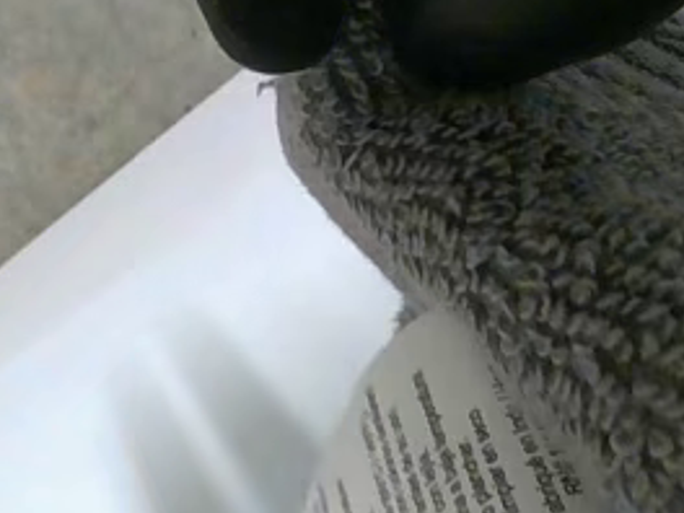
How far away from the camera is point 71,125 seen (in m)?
0.541

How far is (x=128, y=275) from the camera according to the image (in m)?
0.425

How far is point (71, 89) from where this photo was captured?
21.12 inches

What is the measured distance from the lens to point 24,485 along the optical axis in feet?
1.102

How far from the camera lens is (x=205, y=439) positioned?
0.961ft

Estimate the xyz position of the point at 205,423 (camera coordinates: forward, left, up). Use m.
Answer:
(0.299, 0.040, -0.048)

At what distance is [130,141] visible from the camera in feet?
1.821

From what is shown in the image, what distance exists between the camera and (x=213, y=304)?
1.163ft

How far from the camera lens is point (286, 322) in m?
0.316

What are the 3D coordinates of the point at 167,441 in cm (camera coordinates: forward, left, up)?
(30.4, 5.2, -5.4)

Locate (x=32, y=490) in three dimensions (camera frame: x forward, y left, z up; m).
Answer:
(0.329, 0.099, -0.074)

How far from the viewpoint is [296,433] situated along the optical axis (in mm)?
270
